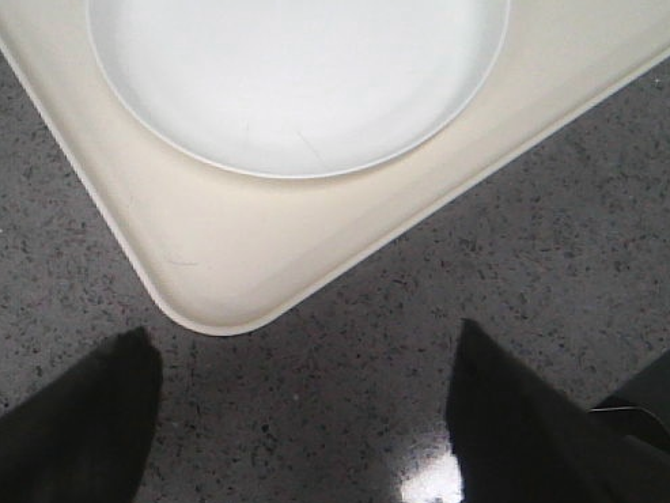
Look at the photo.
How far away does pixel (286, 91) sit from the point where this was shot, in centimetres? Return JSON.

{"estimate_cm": 29.8}

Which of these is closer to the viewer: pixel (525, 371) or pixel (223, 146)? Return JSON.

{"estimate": "pixel (525, 371)"}

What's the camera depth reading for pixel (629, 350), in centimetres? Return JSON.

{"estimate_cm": 26.7}

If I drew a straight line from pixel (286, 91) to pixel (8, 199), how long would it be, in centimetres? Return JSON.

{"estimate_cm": 13.0}

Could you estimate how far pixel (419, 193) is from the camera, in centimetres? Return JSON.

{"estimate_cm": 28.5}

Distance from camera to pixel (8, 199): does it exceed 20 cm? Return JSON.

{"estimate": true}

